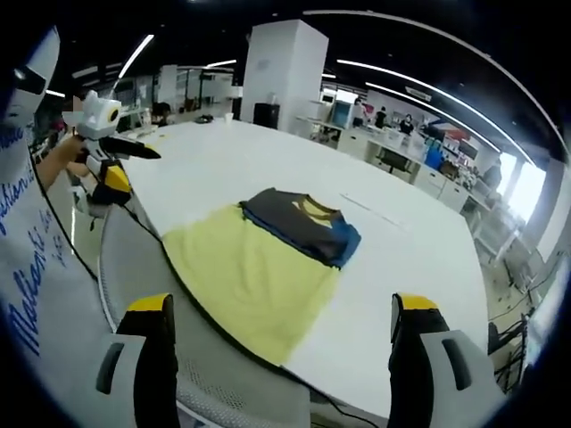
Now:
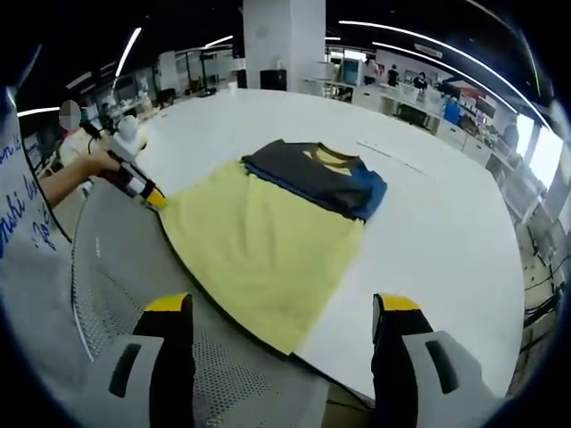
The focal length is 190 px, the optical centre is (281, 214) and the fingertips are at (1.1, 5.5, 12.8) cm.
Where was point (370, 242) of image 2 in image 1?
[344, 286]
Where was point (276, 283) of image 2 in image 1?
[268, 313]
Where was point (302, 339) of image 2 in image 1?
[287, 354]
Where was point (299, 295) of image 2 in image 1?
[286, 323]
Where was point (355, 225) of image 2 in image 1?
[332, 271]
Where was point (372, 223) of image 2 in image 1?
[346, 270]
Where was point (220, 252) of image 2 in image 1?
[223, 287]
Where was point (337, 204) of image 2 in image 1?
[319, 254]
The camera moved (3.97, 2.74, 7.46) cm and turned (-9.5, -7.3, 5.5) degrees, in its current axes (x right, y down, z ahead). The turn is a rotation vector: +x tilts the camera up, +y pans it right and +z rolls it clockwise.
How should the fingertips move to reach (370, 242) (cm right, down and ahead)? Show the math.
Same point in image 1: (344, 286)
Lens distortion: small
Without the rotation = (344, 286) rotated by (9.5, 7.3, -5.5) degrees = (374, 247)
Shift in y = 247 − 242 = 5 px, too small to triangulate
Depth ≈ 28.9 cm
Right of the camera ≈ 14.8 cm
Down from the camera ≈ 4.5 cm
From the fingertips = (right, down, depth) − fingertips = (14.8, 4.5, 28.9) − (1.1, 5.5, 12.8) = (13.7, -1.0, 16.1) cm
Is that point where the fingertips would close? no
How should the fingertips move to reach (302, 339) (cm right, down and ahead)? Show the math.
Same point in image 1: (287, 354)
Lens distortion: too large to triangulate
Depth ≈ 18.9 cm
Right of the camera ≈ 2.4 cm
Down from the camera ≈ 14.9 cm
From the fingertips = (right, down, depth) − fingertips = (2.4, 14.9, 18.9) − (1.1, 5.5, 12.8) = (1.3, 9.4, 6.1) cm
Is that point where the fingertips would close? no
